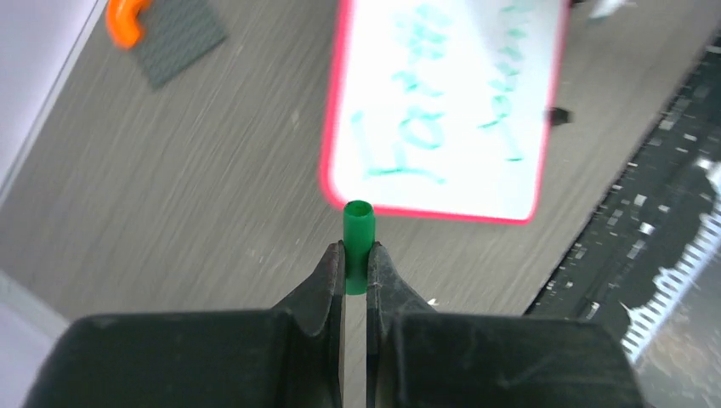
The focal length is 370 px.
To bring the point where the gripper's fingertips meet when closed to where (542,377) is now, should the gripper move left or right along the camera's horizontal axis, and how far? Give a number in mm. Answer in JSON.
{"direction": "right", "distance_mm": 18}

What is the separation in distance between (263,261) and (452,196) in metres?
0.28

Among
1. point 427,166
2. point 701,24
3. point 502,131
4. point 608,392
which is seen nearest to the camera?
point 608,392

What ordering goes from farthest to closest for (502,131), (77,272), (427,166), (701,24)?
(77,272) → (701,24) → (502,131) → (427,166)

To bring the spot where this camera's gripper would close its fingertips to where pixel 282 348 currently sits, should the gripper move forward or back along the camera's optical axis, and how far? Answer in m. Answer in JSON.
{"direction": "back", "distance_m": 0.115}

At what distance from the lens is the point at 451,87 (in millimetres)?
301

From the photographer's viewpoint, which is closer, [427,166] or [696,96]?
[427,166]

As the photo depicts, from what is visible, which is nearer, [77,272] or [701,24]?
[701,24]

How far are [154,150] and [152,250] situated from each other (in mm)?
140

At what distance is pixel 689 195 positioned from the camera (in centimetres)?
42.0

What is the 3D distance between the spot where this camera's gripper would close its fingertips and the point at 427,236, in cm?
32.8

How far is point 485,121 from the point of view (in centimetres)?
33.9

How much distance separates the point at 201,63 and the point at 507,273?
490 mm

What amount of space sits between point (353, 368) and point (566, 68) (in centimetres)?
47.3

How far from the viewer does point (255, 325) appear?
3.4 centimetres

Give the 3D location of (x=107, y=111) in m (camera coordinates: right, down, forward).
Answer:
(-0.363, -0.136, 0.523)

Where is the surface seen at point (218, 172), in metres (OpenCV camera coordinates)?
(-0.193, -0.045, 0.501)

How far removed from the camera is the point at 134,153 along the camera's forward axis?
0.52 meters

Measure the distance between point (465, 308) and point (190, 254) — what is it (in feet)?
1.23

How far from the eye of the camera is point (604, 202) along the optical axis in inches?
17.16

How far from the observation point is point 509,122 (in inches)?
14.45

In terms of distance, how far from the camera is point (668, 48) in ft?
1.39

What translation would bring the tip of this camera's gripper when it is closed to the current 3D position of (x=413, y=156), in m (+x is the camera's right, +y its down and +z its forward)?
(0.043, -0.056, 0.132)

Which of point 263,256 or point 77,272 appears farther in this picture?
point 77,272

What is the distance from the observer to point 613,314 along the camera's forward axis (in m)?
0.43

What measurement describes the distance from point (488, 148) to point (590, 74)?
0.676 ft

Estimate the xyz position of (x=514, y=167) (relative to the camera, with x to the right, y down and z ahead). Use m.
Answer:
(0.162, -0.040, 0.384)
